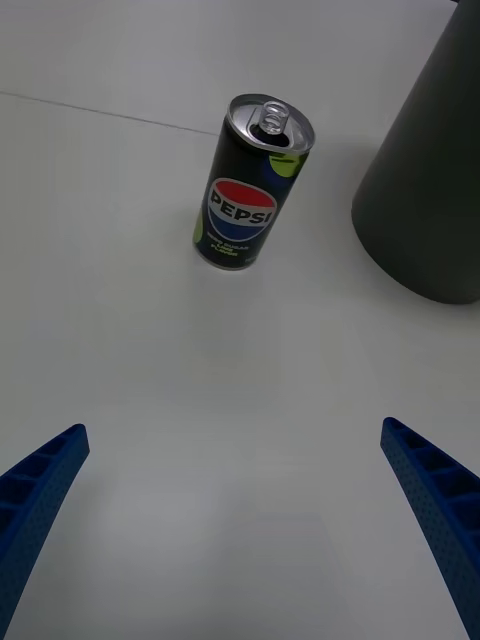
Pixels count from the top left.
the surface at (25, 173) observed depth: 290 millimetres
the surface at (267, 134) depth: 218 millimetres
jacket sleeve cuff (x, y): not visible
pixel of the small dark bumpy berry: not in the image
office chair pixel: not found
